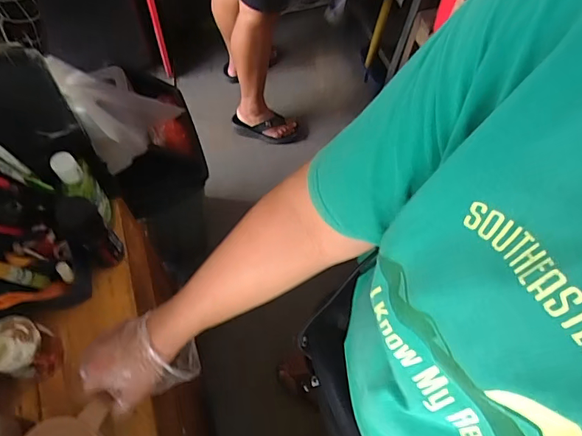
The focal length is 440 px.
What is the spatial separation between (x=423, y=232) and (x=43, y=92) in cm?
48.2

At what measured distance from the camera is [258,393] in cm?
139.2

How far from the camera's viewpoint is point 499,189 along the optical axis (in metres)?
0.243

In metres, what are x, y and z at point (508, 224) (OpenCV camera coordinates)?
(0.115, 0.004, 0.243)

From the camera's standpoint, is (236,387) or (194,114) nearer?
(236,387)

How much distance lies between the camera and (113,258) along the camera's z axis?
2.175ft

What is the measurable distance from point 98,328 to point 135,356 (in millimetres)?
200

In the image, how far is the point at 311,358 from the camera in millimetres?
566

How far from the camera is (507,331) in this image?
0.238 m

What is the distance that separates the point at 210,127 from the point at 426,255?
5.955 feet

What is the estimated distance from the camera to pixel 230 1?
5.235 feet

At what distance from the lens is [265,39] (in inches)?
62.54

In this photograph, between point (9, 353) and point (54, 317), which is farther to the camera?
point (54, 317)

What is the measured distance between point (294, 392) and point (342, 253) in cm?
112.2

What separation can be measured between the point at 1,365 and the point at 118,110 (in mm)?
381

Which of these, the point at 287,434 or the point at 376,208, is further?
the point at 287,434

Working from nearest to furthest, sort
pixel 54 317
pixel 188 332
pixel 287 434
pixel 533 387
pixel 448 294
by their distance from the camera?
pixel 533 387, pixel 448 294, pixel 188 332, pixel 54 317, pixel 287 434

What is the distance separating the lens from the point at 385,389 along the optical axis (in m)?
0.355

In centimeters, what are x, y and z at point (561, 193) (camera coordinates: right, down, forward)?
(12.6, -1.1, 21.7)

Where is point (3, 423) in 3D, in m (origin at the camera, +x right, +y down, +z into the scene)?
(-0.341, 0.243, 0.497)

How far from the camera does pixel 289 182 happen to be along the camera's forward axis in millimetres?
438

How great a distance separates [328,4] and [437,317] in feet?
7.013

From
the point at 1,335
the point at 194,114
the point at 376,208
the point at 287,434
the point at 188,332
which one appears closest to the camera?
the point at 376,208
